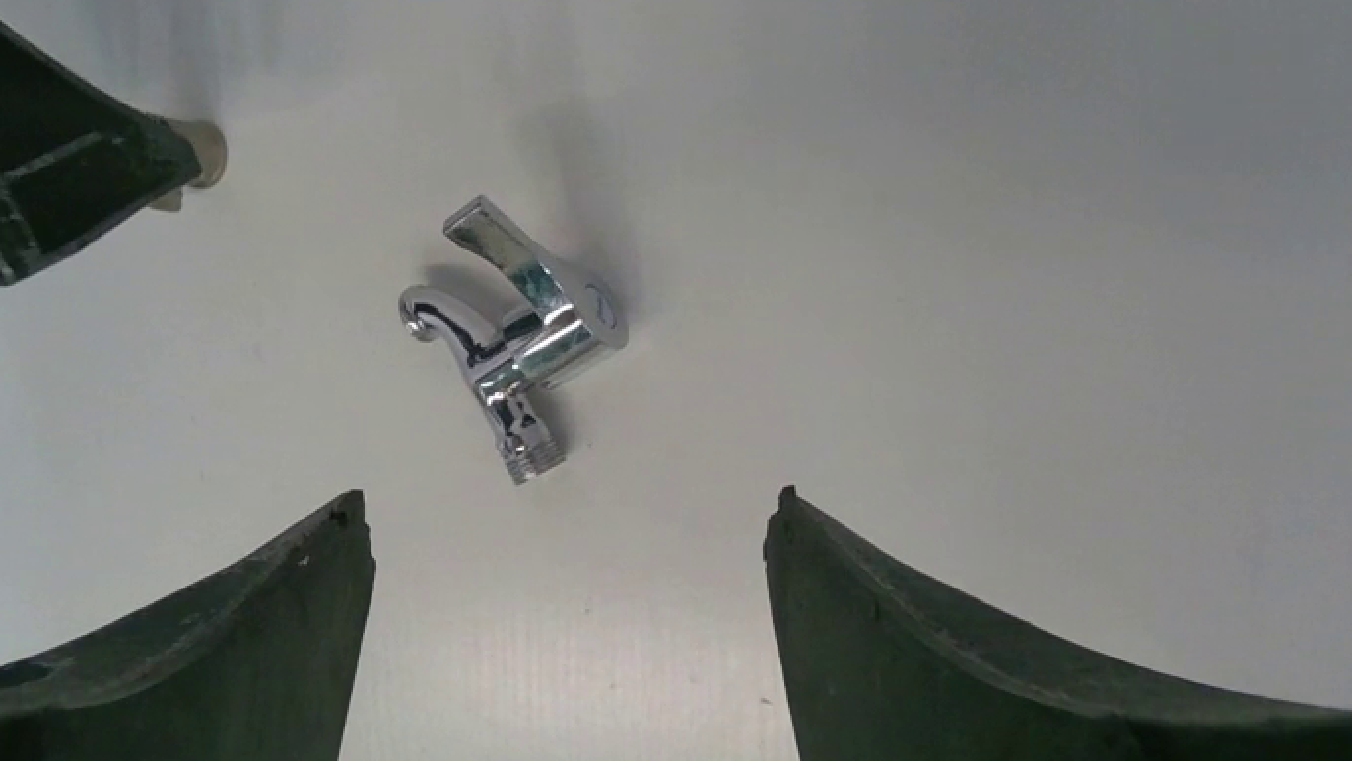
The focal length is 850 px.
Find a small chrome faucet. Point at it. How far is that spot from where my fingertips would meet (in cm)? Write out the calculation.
Where the fingertips would meet: at (569, 509), depth ≈ 14.9 cm
Small chrome faucet: at (521, 353), depth ≈ 26.8 cm
Forward = object depth - fingertip depth = 26.8 - 14.9 = 11.9 cm
Right of the fingertips ≈ -1.6 cm
Down from the fingertips ≈ -3.5 cm
Total distance = sqrt(forward^2 + right^2 + down^2) = sqrt(11.9^2 + (-1.6)^2 + (-3.5)^2) = 12.5 cm
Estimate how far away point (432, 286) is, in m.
0.30
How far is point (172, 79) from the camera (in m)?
0.33
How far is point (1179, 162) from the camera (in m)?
0.22
